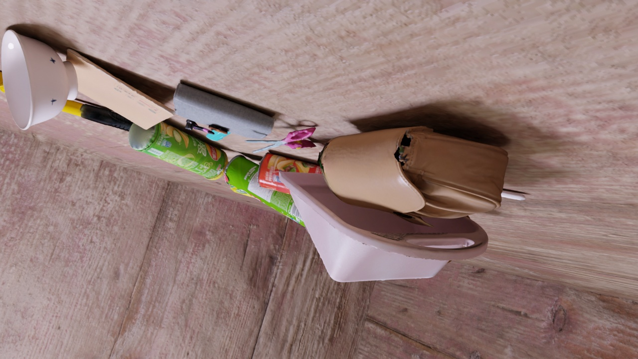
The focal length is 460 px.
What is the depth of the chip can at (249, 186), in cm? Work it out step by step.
Edges: (224, 177), (304, 224)
True size across the line of sight ≈ 19.2 cm
Size in the image = √((304 - 224)² + (224 - 177)²) = 93 px
Distance = focal length × true size / size in the image = 460 × 19.2 / 93 = 95.0 cm
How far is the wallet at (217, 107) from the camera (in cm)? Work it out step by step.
Edges: (173, 97), (271, 131)
True size across the line of sight ≈ 14.2 cm
Size in the image = √((271 - 173)² + (131 - 97)²) = 104 px
Distance = focal length × true size / size in the image = 460 × 14.2 / 104 = 62.8 cm
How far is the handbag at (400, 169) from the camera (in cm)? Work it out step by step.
Edges: (319, 153), (500, 202)
True size across the line of sight ≈ 21.0 cm
Size in the image = √((500 - 319)² + (202 - 153)²) = 188 px
Distance = focal length × true size / size in the image = 460 × 21.0 / 188 = 51.4 cm
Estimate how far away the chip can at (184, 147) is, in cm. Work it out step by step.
Edges: (129, 128), (226, 166)
True size across the line of sight ≈ 20.6 cm
Size in the image = √((226 - 129)² + (166 - 128)²) = 104 px
Distance = focal length × true size / size in the image = 460 × 20.6 / 104 = 91.1 cm
